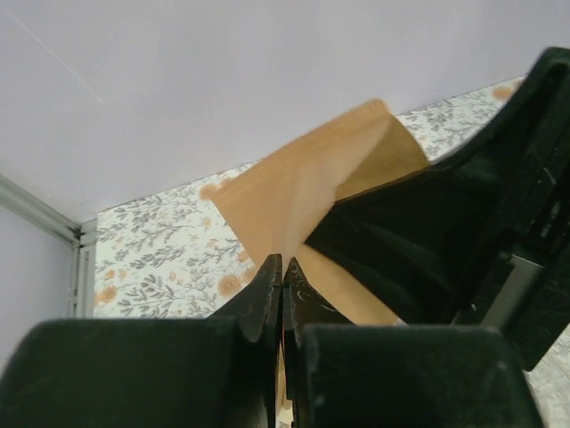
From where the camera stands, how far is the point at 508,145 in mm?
98

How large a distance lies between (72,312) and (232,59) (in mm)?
526

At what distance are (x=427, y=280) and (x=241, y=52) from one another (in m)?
0.47

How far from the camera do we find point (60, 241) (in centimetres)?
68.9

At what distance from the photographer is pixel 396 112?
27.33 inches

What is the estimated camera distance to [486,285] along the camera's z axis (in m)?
0.11

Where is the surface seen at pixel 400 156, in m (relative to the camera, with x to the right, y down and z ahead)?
(0.044, -0.023, 0.134)

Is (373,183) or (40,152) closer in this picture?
(373,183)

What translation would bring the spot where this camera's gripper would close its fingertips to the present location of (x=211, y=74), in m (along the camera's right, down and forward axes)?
(-0.110, -0.233, 0.368)

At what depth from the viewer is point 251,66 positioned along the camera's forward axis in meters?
0.52

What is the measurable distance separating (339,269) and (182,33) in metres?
0.43

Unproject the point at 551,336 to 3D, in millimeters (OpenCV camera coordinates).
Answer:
(81, 36, 104)

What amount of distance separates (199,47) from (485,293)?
48.6 centimetres

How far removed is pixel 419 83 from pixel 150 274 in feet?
1.97

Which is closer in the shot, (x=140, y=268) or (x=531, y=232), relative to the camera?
(x=531, y=232)

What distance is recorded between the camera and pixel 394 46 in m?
0.56

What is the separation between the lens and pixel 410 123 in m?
0.68

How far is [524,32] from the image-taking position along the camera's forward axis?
0.61 m

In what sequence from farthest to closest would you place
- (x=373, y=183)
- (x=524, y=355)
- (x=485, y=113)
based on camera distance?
1. (x=485, y=113)
2. (x=373, y=183)
3. (x=524, y=355)

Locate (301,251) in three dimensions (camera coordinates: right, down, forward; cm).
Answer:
(0.7, 1.6, 16.3)

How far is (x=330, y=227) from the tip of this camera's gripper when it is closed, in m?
0.03

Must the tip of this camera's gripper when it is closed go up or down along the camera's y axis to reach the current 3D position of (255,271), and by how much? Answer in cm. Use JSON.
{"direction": "down", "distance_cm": 7.2}

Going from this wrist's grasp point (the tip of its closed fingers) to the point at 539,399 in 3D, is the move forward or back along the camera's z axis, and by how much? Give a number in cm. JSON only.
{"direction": "forward", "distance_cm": 27.9}

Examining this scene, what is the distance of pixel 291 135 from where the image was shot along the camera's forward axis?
670mm

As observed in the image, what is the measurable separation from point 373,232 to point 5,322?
2.015 feet

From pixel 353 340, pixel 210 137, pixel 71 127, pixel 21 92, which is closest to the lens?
pixel 353 340

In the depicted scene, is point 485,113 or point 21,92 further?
point 485,113
